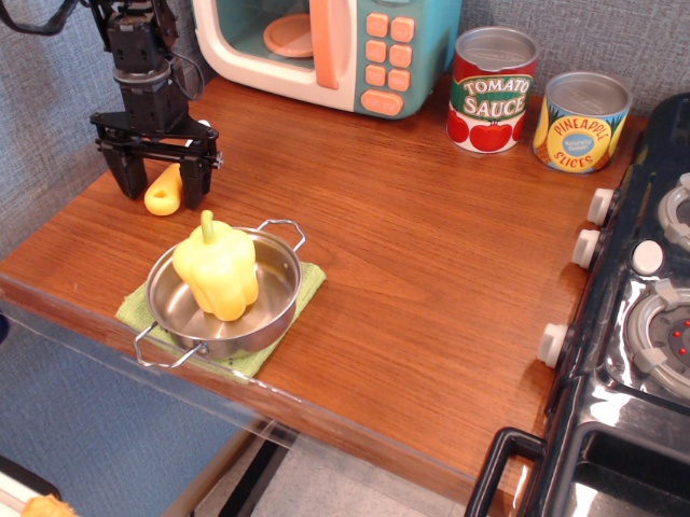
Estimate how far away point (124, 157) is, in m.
0.51
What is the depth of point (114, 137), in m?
0.50
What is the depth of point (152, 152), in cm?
50.3
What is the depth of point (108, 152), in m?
0.50
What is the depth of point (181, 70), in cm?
49.1
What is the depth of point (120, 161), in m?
0.50
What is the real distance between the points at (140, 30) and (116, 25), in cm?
1.6
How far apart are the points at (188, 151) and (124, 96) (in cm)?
5.8
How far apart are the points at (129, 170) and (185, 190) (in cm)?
5.2
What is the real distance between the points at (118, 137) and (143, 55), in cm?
8.3
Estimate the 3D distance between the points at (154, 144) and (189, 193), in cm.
4.5
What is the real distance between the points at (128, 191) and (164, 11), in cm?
14.9
